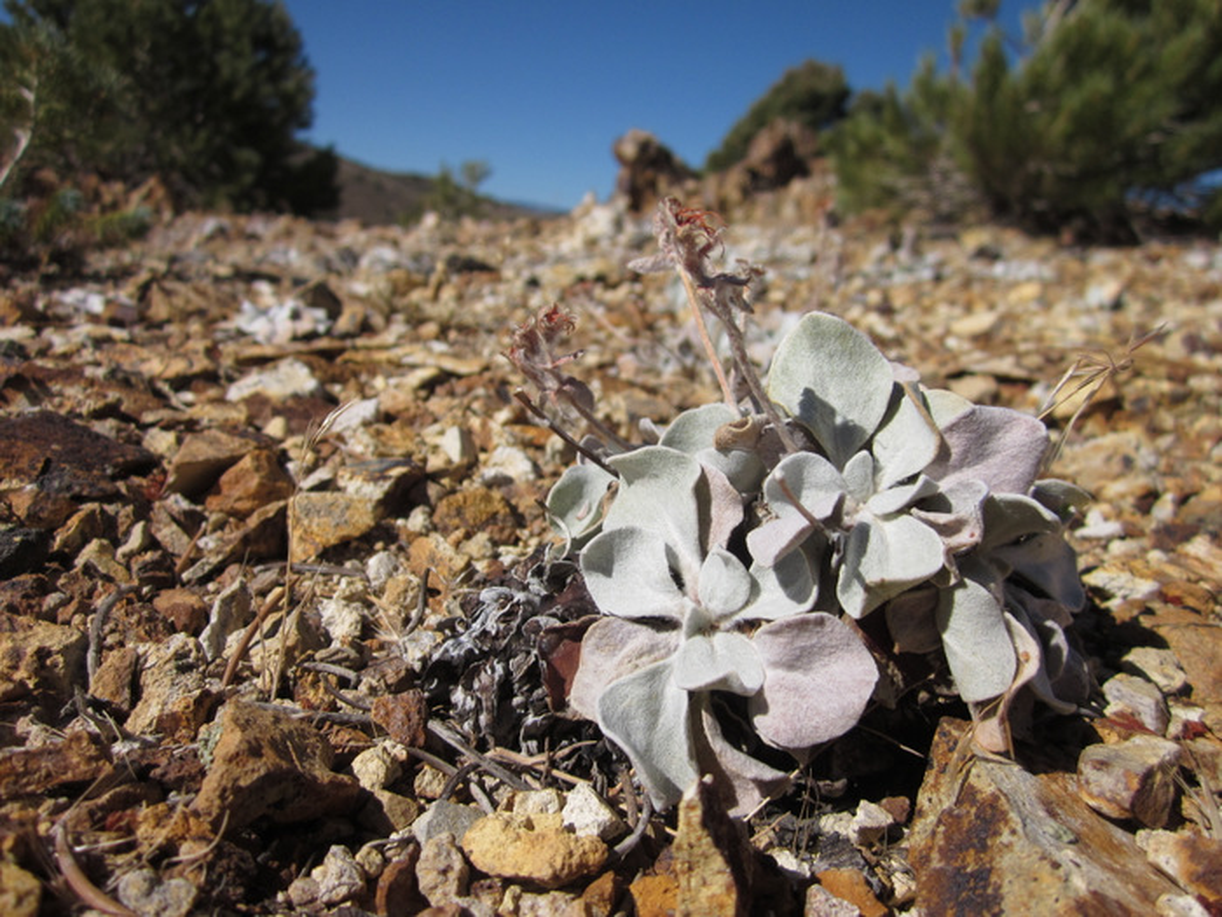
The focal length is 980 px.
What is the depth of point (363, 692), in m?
0.209
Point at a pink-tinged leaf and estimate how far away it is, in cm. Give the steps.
Position in the image: (652, 730)
Opposite edges: (632, 673), (676, 800)
Size in the image = √((676 - 632)² + (800 - 673)²) = 134 px
Actual size ≈ 2.5 cm
Depth = focal length · actual size / size in the image = 980 · 2.5 / 134 = 18.3 cm
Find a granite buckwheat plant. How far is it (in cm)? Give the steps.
Position in the image: (802, 545)
Opposite edges: (556, 488), (1079, 608)
Size in the image = √((1079 - 556)² + (608 - 488)²) = 537 px
Actual size ≈ 10.8 cm
Depth = focal length · actual size / size in the image = 980 · 10.8 / 537 = 19.7 cm
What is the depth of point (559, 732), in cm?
20.3
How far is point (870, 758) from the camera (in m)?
0.200
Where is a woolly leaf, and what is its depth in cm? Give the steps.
Position in the image: (831, 383)
Opposite edges: (803, 318), (859, 448)
Size in the image = √((859 - 803)² + (448 - 318)²) = 142 px
Actual size ≈ 3.0 cm
Depth = focal length · actual size / size in the image = 980 · 3.0 / 142 = 20.7 cm
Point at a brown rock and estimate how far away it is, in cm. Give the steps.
Position in the image: (1018, 842)
Opposite edges: (917, 804), (1175, 891)
Size in the image = √((1175 - 917)² + (891 - 804)²) = 272 px
Actual size ≈ 4.8 cm
Depth = focal length · actual size / size in the image = 980 · 4.8 / 272 = 17.3 cm
